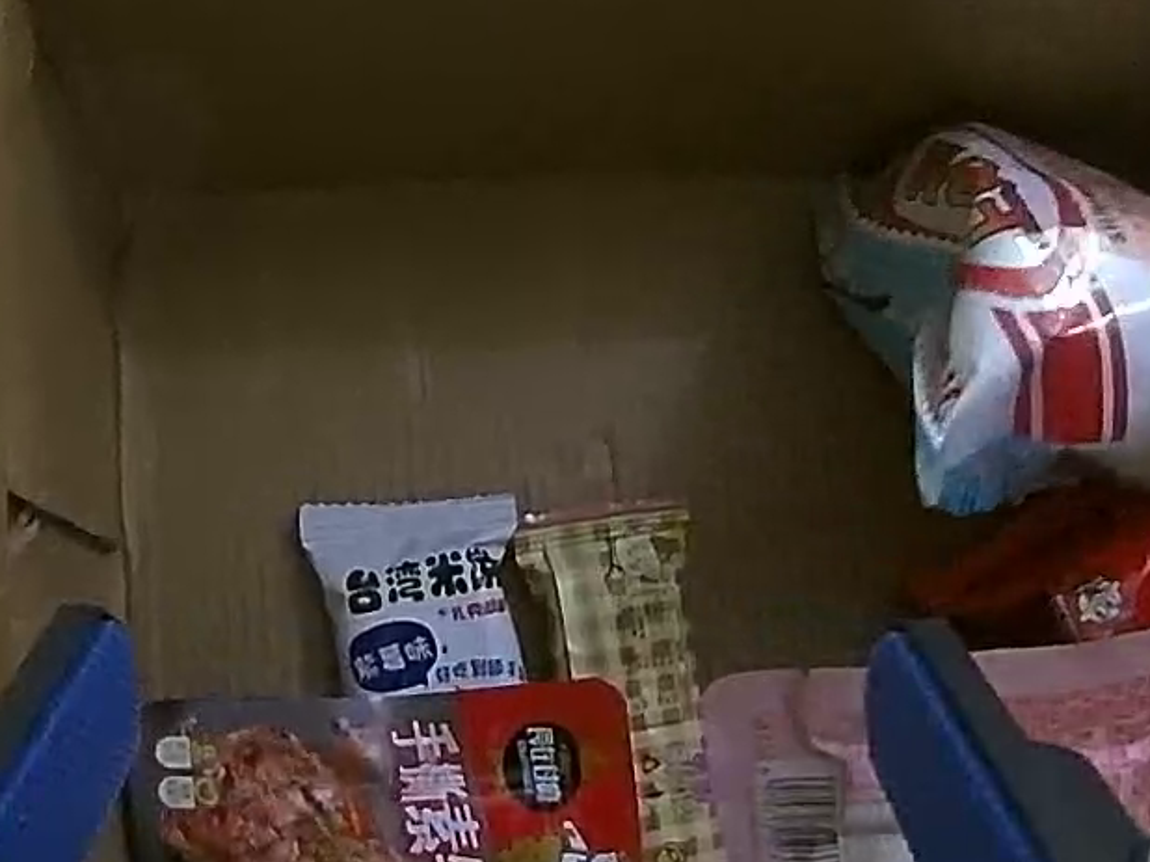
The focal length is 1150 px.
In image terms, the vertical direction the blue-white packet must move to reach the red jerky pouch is down.
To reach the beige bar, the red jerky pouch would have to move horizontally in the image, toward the right.
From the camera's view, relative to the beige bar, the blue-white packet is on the left.
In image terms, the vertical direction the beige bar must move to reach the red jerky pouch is down.
